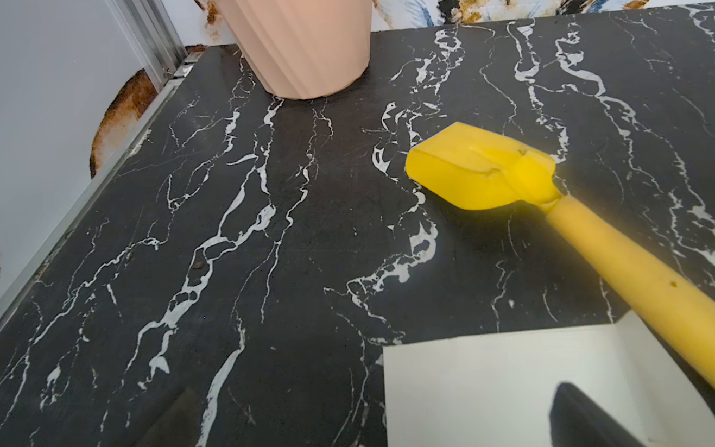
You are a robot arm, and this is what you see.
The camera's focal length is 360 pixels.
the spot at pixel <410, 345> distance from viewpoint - 0.176 m
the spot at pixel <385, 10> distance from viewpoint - 0.388 m
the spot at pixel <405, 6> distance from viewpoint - 0.382 m
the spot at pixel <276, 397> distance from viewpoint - 0.175 m
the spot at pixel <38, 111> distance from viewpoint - 0.319 m
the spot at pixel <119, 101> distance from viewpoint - 0.399 m
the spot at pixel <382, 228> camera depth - 0.222 m
